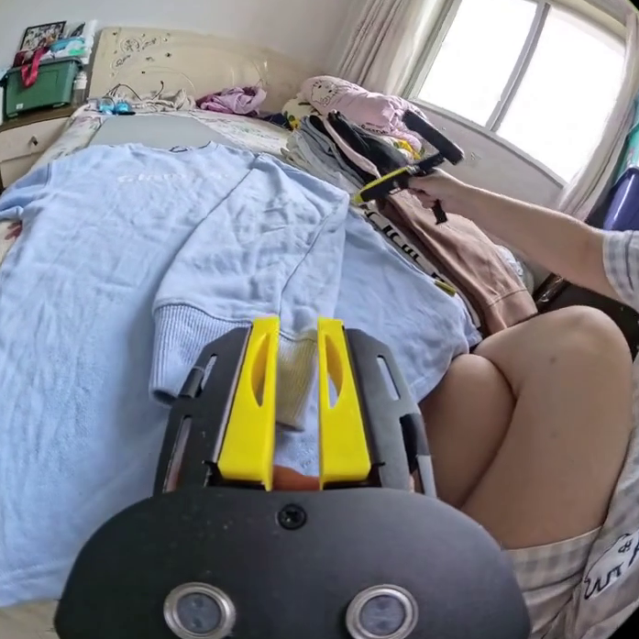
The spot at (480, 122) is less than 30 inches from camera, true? No.
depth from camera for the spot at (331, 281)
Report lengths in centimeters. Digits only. 27.6
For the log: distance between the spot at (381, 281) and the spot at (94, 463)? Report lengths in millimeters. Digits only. 350
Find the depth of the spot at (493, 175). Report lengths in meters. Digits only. 1.327
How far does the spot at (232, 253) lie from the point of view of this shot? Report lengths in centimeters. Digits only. 25.8
